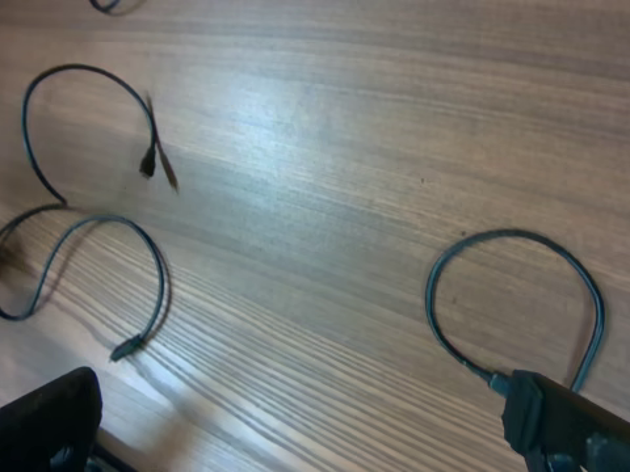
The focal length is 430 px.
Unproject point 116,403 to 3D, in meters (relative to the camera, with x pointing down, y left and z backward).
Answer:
(0.192, 0.228, -0.483)

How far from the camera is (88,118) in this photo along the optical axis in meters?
0.53

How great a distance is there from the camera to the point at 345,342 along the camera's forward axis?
39.2 cm

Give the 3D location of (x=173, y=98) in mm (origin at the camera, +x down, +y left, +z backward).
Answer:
(-156, 161, -482)

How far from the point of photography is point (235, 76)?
454mm

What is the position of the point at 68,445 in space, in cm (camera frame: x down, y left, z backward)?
(4.1, 4.8, -8.2)

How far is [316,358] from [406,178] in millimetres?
186

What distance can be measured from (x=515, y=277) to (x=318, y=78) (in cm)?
25.8

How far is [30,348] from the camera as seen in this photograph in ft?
1.77

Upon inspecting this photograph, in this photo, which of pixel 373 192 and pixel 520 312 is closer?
pixel 520 312

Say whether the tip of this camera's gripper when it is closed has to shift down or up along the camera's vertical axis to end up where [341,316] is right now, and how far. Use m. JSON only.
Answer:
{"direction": "down", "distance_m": 0.040}

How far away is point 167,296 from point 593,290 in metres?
0.40

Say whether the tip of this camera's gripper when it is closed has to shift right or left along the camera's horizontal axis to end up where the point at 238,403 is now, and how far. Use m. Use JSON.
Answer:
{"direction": "left", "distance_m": 0.076}

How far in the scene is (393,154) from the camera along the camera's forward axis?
388 mm

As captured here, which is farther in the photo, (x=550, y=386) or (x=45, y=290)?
(x=45, y=290)

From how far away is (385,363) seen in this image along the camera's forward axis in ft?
1.24

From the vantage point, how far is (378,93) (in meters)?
0.40

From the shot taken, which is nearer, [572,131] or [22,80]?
[572,131]

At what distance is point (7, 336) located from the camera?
21.88 inches

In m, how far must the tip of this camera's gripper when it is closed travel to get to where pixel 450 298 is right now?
0.29

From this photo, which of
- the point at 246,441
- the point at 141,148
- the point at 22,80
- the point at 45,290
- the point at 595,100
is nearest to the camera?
the point at 595,100

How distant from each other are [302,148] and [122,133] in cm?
23.7

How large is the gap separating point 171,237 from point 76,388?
402 mm

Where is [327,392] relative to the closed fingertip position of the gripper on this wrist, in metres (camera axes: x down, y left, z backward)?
(0.111, -0.013, -0.301)

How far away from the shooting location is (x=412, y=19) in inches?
15.32

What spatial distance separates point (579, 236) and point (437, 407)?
0.589 feet

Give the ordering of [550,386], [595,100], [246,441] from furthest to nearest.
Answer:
1. [246,441]
2. [595,100]
3. [550,386]
